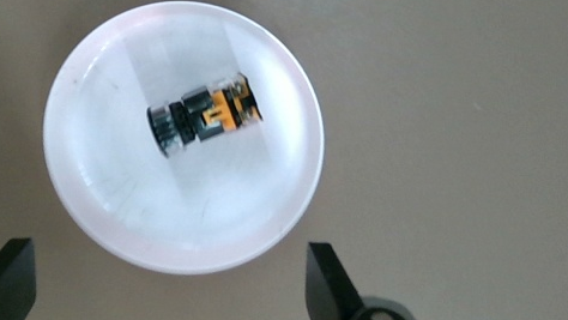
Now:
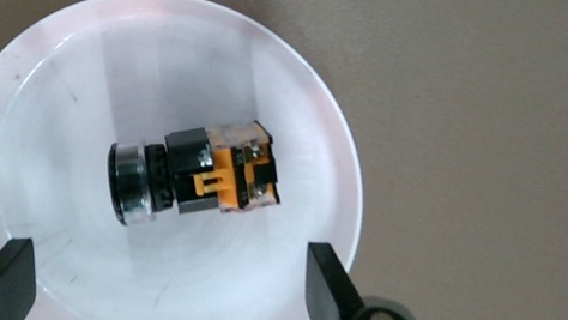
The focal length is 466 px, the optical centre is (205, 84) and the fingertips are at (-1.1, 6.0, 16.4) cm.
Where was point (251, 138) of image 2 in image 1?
[234, 82]
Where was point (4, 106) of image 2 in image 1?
[71, 103]
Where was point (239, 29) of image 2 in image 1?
[213, 15]
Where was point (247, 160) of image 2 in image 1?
[234, 95]
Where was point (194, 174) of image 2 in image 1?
[203, 112]
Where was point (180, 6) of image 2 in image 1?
[171, 9]
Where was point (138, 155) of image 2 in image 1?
[165, 110]
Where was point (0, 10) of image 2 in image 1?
[53, 39]
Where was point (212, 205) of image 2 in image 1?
[220, 130]
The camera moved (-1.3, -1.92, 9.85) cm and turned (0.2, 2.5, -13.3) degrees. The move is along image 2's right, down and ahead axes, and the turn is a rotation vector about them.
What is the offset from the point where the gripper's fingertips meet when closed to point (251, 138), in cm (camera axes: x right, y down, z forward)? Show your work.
Match in image 1: (234, 82)
Lens distortion: small
Without the rotation = (234, 82) rotated by (-0.2, -2.5, 13.3) degrees = (213, 88)
Disparity in y = 88 − 138 = -50 px
Pixels from centre = 88 − 84 = 4 px
Depth = (focal length × move down − pixels from centre × move ahead) ÷ disparity = (466 × (-1.92) − 4 × 9.85) ÷ (-50) = (-894.72 − 39.4) ÷ (-50) = -934.12 ÷ (-50) = 18.7 cm
Right of the camera = (x − centre x) × depth ÷ focal length = (251 − 205) × 18.7 ÷ 466 = 1.8 cm
Down from the camera = (y − centre y) × depth ÷ focal length = (138 − 84) × 18.7 ÷ 466 = 2.2 cm
From the fingertips = (right, down, depth) − fingertips = (1.8, 2.2, 18.7) − (-1.1, 6.0, 16.4) = (2.9, -3.8, 2.3) cm
Would closing now pinch that exact spot? no
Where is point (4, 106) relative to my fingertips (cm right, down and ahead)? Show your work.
Match in image 1: (71, 103)
Lens distortion: small
Without the rotation = (71, 103) rotated by (-0.2, -2.5, 13.3) degrees = (48, 71)
Disparity in x = 48 − 4 = 44 px
Pixels from centre = 48 − 205 = -157 px
Depth = (focal length × move right − pixels from centre × move ahead) ÷ disparity = (466 × (-1.3) − (-157) × 9.85) ÷ 44 = (-605.8 − (-1546.45)) ÷ 44 = 940.65 ÷ 44 = 21.4 cm
Right of the camera = (x − centre x) × depth ÷ focal length = (4 − 205) × 21.4 ÷ 466 = -9.2 cm
Down from the camera = (y − centre y) × depth ÷ focal length = (106 − 84) × 21.4 ÷ 466 = 1.0 cm
From the fingertips = (right, down, depth) − fingertips = (-9.2, 1.0, 21.4) − (-1.1, 6.0, 16.4) = (-8.1, -5.0, 5.0) cm
Would closing now pinch that exact spot? no
